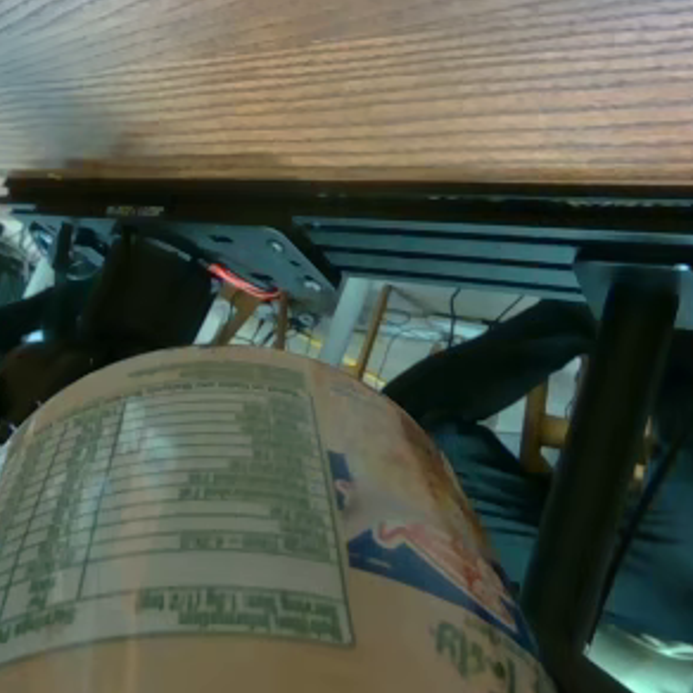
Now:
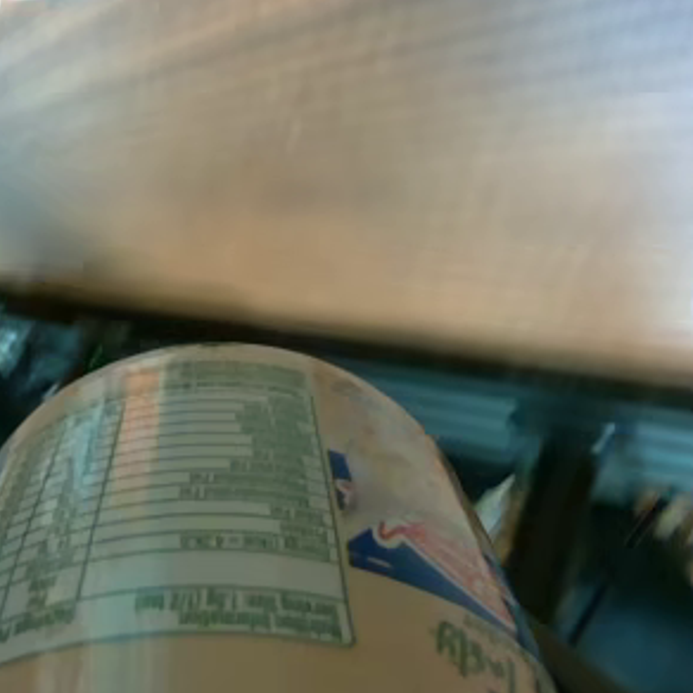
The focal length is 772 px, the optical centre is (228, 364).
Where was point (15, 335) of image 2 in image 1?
[48, 231]
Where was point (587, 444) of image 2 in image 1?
[660, 285]
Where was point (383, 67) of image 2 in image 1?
out of view
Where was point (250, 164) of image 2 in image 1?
[266, 0]
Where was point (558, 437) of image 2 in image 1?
[627, 281]
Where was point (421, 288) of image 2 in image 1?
[466, 126]
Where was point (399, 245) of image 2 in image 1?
[439, 76]
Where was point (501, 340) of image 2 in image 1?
[560, 178]
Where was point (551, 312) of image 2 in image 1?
[615, 136]
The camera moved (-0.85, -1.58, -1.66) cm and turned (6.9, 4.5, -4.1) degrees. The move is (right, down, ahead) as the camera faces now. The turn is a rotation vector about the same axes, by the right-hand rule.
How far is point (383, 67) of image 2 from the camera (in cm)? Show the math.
In image 1: out of view, so can't triangulate
Estimated depth ≈ 21.7 cm
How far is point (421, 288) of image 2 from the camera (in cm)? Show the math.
In image 1: (466, 126)
Lens distortion: small
Without the rotation = (466, 126) rotated by (-6.9, -4.5, 4.1) degrees = (408, 243)
Shift in y = 243 − 288 = -45 px
Pixels from centre = 243 − 364 = -121 px
Depth = (focal length × move down − pixels from centre × move ahead) ÷ shift = (772 × (-1.58) − (-121) × (-1.66)) ÷ (-45) = (-1219.76 − 200.86) ÷ (-45) = -1420.62 ÷ (-45) = 31.6 cm
